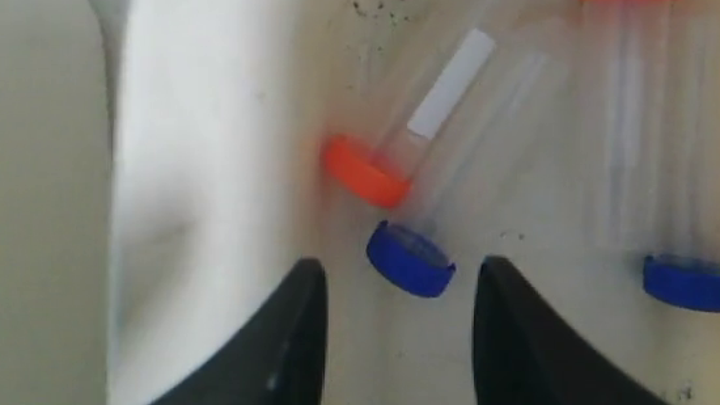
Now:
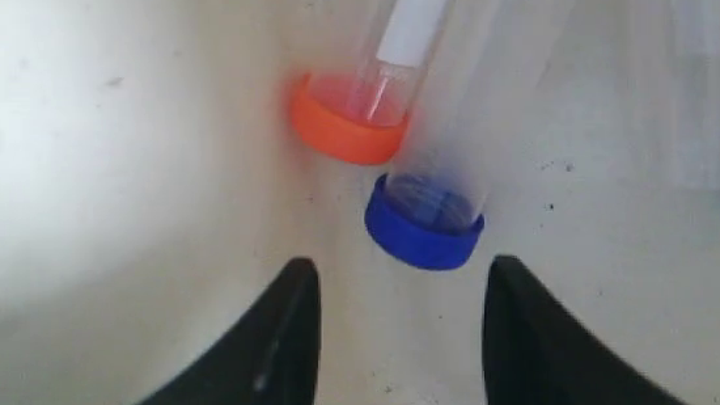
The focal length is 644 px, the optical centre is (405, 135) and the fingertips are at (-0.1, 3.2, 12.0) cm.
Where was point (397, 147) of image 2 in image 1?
[403, 196]
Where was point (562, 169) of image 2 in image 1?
[516, 237]
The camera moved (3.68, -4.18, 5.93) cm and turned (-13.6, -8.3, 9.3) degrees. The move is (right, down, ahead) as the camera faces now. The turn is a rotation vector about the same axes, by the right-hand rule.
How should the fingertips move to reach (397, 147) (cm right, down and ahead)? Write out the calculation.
Match in image 1: (403, 196)
Lens distortion: small
With the camera's turn undone = (403, 196) rotated by (13.6, 8.3, -9.3) degrees = (495, 34)
Disparity in y = 34 − 147 = -113 px
Pixels from centre = 34 − 135 = -101 px
Depth = (focal length × move down − pixels from centre × move ahead) / disparity = (644 × (-4.18) − (-101) × 5.93) / (-113) = (-2691.92 − (-598.93)) / (-113) = -2092.99 / (-113) = 18.5 cm
Right of the camera = (x − centre x) × depth / focal length = (397 − 405) × 18.5 / 644 = -0.2 cm
Down from the camera = (y − centre y) × depth / focal length = (147 − 135) × 18.5 / 644 = 0.3 cm
From the fingertips = (right, down, depth) − fingertips = (-0.2, 0.3, 18.5) − (-0.1, 3.2, 12.0) = (-0.1, -2.9, 6.5) cm
Between the fingers? no
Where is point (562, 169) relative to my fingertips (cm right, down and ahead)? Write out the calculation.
Match in image 1: (516, 237)
Lens distortion: small
With the camera's turn undone = (516, 237) rotated by (13.6, 8.3, -9.3) degrees = (617, 57)
Disparity in y = 57 − 169 = -112 px
Pixels from centre = 57 − 135 = -78 px
Depth = (focal length × move down − pixels from centre × move ahead) / disparity = (644 × (-4.18) − (-78) × 5.93) / (-112) = (-2691.92 − (-462.54)) / (-112) = -2229.38 / (-112) = 19.9 cm
Right of the camera = (x − centre x) × depth / focal length = (562 − 405) × 19.9 / 644 = 4.9 cm
Down from the camera = (y − centre y) × depth / focal length = (169 − 135) × 19.9 / 644 = 1.1 cm
From the fingertips = (right, down, depth) − fingertips = (4.9, 1.1, 19.9) − (-0.1, 3.2, 12.0) = (5.0, -2.1, 7.9) cm
Between the fingers? no
